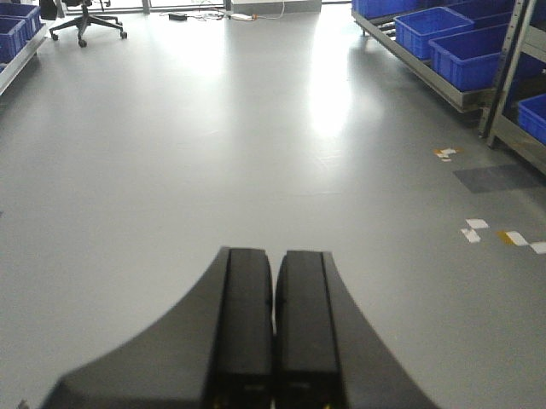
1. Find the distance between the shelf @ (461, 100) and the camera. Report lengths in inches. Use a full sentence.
Looking through the camera, the shelf @ (461, 100) is about 80 inches away.
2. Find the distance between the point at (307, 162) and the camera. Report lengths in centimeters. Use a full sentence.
From the viewpoint of this photo, the point at (307, 162) is 196 centimeters away.
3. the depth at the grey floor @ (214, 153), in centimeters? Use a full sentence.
Looking through the camera, the grey floor @ (214, 153) is about 203 centimeters away.
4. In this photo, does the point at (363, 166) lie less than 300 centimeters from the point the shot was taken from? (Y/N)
Y
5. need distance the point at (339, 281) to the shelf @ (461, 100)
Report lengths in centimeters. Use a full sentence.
Taking depth into account, the point at (339, 281) and the shelf @ (461, 100) are 218 centimeters apart.
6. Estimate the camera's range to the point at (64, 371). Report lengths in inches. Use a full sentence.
Relative to the camera, the point at (64, 371) sits at a depth of 44 inches.
